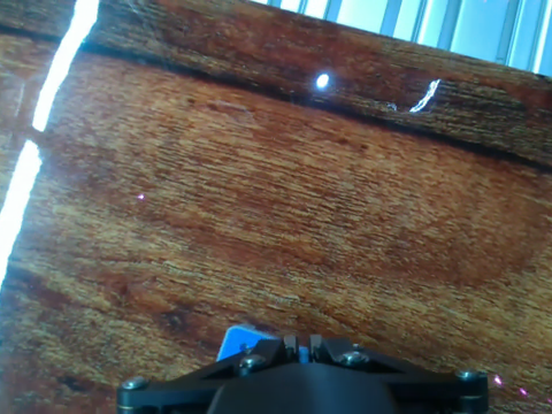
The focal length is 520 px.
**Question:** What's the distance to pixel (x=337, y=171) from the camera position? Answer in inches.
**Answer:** Roughly 13.3in.

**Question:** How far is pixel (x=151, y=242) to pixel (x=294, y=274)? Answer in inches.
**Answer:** Roughly 3.7in.

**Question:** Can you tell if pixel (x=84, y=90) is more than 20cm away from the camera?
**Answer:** Yes.

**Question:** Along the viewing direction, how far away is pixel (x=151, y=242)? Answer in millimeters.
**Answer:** Roughly 339mm.

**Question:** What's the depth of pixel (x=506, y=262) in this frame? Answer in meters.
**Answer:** Roughly 0.322m.

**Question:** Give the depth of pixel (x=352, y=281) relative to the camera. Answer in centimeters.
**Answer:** Roughly 32.7cm.

